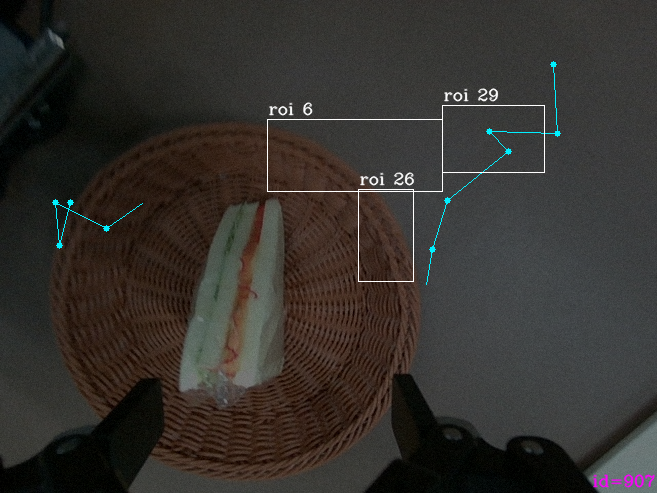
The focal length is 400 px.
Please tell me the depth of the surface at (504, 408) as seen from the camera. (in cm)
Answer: 38.3 cm
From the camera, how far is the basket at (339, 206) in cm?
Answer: 32.5 cm
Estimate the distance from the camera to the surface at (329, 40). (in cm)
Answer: 33.2 cm
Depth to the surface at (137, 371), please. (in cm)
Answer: 35.6 cm
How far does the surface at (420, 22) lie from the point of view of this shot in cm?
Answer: 32.8 cm
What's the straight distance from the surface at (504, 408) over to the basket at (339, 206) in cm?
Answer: 25.5 cm
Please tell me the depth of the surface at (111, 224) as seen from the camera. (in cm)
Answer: 32.4 cm
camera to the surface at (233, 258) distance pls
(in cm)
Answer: 30.9 cm
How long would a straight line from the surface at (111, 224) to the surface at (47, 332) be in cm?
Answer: 14.7 cm
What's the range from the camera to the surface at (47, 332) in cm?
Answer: 37.9 cm
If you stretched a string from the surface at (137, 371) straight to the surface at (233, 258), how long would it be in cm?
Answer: 14.9 cm
